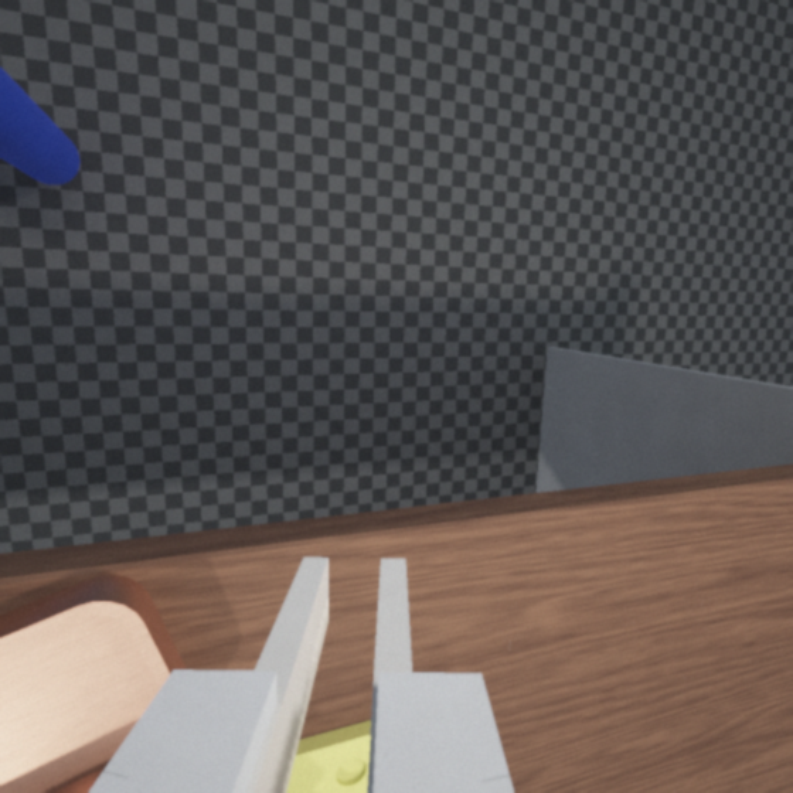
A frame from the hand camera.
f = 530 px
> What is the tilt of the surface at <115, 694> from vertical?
90 degrees.
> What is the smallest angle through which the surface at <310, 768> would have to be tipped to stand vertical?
90 degrees.
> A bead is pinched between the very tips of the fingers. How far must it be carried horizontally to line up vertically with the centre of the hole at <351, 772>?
18.5 cm.
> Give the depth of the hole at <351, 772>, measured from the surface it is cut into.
0.3 cm.
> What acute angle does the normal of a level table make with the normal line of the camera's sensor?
22 degrees.
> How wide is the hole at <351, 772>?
1.8 cm.
